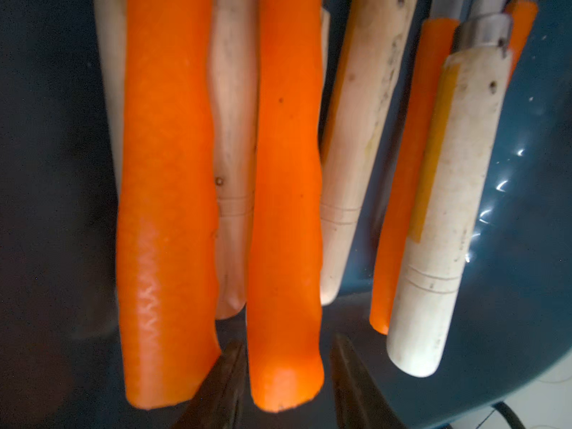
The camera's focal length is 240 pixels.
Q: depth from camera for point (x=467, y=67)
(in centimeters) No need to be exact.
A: 8 centimeters.
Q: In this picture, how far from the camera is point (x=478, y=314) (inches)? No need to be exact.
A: 6 inches.
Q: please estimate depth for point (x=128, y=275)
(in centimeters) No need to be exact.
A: 7 centimeters.
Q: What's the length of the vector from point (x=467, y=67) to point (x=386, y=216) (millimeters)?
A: 62 millimeters.
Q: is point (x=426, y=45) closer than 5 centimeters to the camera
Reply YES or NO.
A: NO.
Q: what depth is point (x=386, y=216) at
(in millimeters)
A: 119 millimeters.
